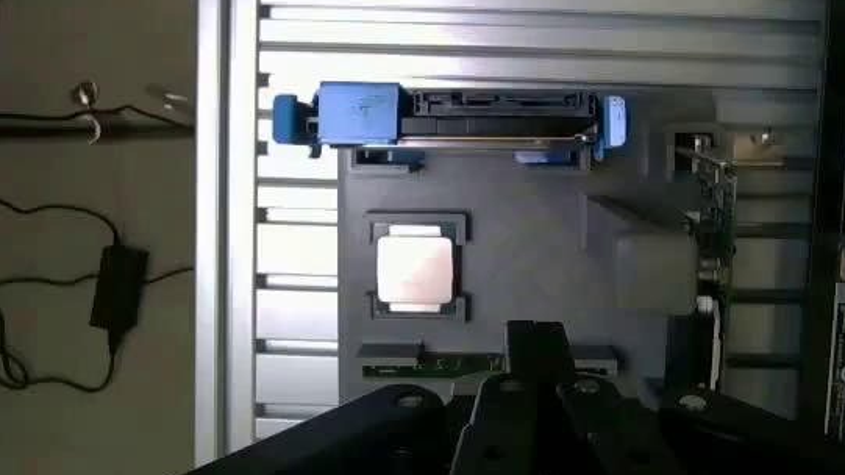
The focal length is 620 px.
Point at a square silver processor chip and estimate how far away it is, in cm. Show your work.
Location: (413, 263)
Opposite edges: (377, 272), (452, 272)
Span in the image = 452 - 377 = 75 px
Real span: about 4.2 cm
Depth = focal length * real span / span in the image = 620 * 4.2 / 75 = 34.7 cm
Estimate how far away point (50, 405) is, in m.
1.26
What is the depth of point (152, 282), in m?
1.23
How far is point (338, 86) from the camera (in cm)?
20.1
